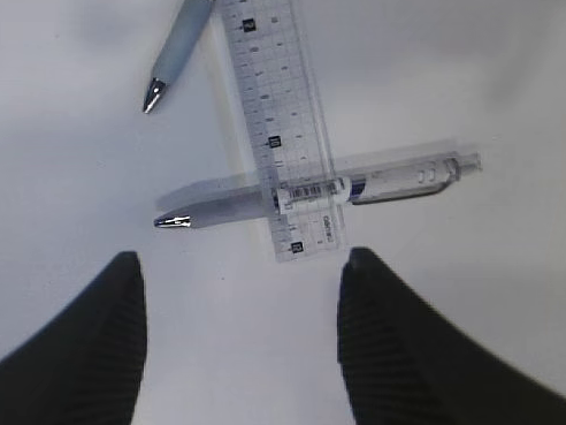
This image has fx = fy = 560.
whats the distance gripper tips -> the grey pen near 220,206
Answer in a sentence.
The straight-line distance between the gripper tips and the grey pen near 220,206 is 130 mm.
Does the end effector have to travel left to line up with the ruler near 273,89?
no
From the camera, how far is the ruler near 273,89? Answer in a sentence.
As far as I can tell, the ruler near 273,89 is 240 mm from the camera.
